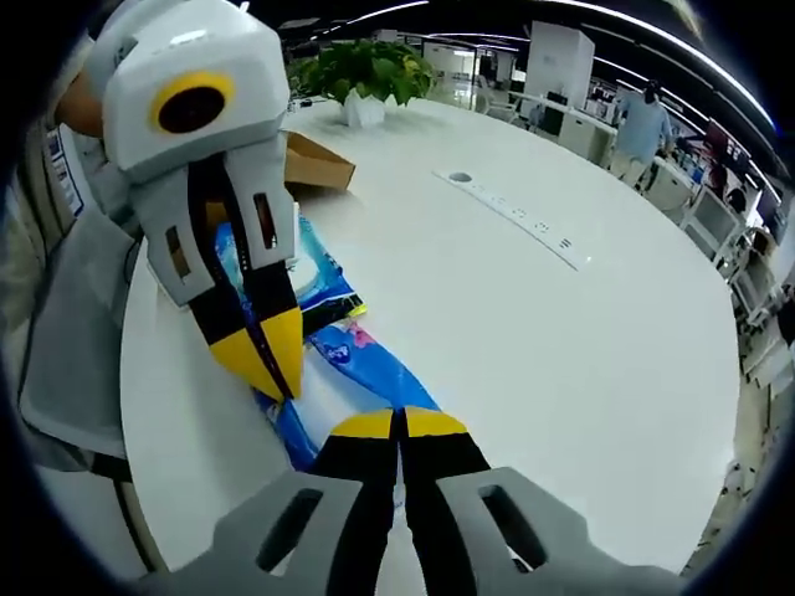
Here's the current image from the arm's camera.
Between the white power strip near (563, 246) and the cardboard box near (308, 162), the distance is 35.5 centimetres.
